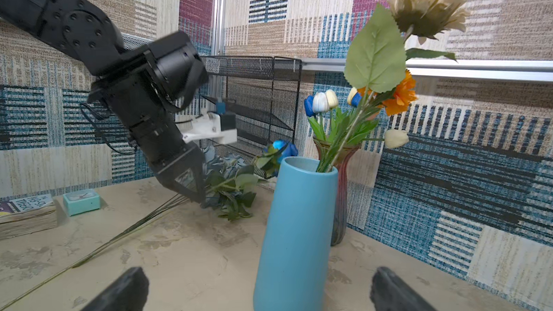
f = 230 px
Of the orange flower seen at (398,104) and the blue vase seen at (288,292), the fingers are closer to the blue vase.
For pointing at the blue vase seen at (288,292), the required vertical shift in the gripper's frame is down.
